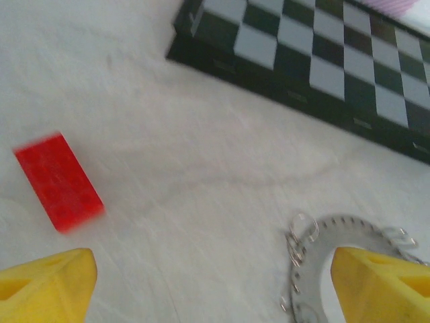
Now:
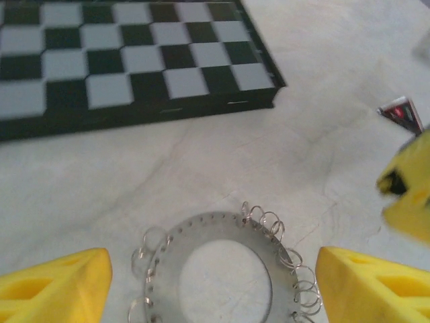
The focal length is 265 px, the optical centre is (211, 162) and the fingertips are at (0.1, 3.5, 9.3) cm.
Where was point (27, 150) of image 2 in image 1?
[225, 91]
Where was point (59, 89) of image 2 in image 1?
[286, 54]
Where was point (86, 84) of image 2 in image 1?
[310, 62]
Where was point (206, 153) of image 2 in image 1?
[370, 179]
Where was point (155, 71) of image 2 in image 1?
[368, 82]
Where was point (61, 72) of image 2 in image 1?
[292, 40]
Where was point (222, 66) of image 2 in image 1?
[423, 109]
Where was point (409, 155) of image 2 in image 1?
out of view
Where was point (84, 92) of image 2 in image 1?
[307, 68]
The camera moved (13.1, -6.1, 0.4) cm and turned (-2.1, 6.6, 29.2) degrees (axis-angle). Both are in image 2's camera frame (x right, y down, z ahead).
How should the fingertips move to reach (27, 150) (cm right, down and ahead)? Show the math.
Match in image 1: (225, 91)
Lens distortion: small
With the camera's turn undone = (225, 91) rotated by (2.1, -6.6, -29.2) degrees = (156, 90)
Disparity in x = 156 − 27 = 129 px
Pixels from centre = 156 − 211 = -55 px
Depth = (focal length × move right − pixels from centre × move ahead) ÷ disparity = (265 × 13.1 − (-55) × 0.4) ÷ 129 = (3471.5 − (-22)) ÷ 129 = 3493.5 ÷ 129 = 27.1 cm
Right of the camera ≈ -19.1 cm
Down from the camera ≈ -1.2 cm
From the fingertips = (right, down, depth) − fingertips = (-19.1, -1.2, 27.1) − (0.1, 3.5, 9.3) = (-19.2, -4.7, 17.8) cm
Between the fingers? no
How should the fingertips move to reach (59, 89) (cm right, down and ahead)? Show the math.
Match in image 1: (286, 54)
Lens distortion: small
With the camera's turn undone = (286, 54) rotated by (2.1, -6.6, -29.2) degrees = (192, 29)
Disparity in x = 192 − 59 = 133 px
Pixels from centre = 192 − 211 = -19 px
Depth = (focal length × move right − pixels from centre × move ahead) ÷ disparity = (265 × 13.1 − (-19) × 0.4) ÷ 133 = (3471.5 − (-7.6)) ÷ 133 = 3479.1 ÷ 133 = 26.2 cm
Right of the camera ≈ -15.2 cm
Down from the camera ≈ -7.3 cm
From the fingertips = (right, down, depth) − fingertips = (-15.2, -7.3, 26.2) − (0.1, 3.5, 9.3) = (-15.3, -10.8, 16.9) cm
Between the fingers? no
